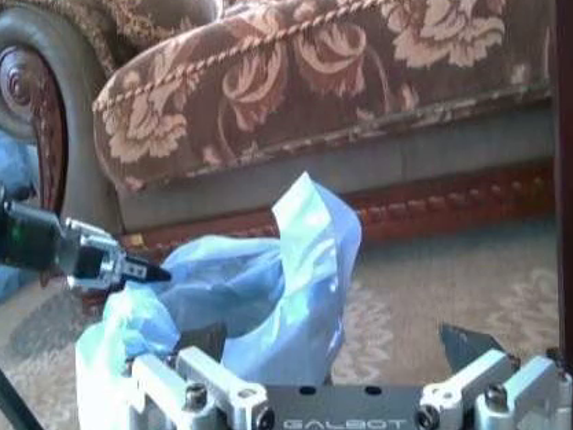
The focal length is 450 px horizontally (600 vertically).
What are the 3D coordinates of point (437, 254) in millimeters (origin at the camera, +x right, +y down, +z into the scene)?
(345, 67, 1003)

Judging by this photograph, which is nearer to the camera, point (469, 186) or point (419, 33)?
point (419, 33)

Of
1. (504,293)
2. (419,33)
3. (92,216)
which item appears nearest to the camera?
(419,33)

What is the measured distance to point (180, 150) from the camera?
3.000 ft

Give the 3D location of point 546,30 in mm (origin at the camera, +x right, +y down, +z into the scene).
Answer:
(430, -228, 706)

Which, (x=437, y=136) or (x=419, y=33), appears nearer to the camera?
(x=419, y=33)

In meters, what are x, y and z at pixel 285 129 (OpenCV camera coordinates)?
(-0.001, -0.123, 0.850)

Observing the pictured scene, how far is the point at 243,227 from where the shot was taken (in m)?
1.015

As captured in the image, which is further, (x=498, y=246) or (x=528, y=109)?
(x=498, y=246)

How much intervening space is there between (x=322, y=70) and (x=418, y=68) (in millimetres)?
172

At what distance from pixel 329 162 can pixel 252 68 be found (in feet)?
0.721

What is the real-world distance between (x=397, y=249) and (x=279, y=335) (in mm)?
736

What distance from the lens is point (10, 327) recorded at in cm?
129.5

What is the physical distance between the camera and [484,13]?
72.7 cm

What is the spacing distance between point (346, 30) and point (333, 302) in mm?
492

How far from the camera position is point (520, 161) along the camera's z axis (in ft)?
2.797

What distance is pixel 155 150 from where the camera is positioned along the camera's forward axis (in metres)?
0.928

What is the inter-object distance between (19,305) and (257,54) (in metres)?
1.043

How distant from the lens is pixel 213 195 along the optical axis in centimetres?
102.1

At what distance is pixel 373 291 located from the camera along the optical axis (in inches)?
37.92

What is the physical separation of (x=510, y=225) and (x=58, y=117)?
1.067 meters

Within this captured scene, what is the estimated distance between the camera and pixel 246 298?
1.728ft

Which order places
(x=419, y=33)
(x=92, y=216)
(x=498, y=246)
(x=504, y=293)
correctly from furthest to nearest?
(x=92, y=216)
(x=498, y=246)
(x=504, y=293)
(x=419, y=33)
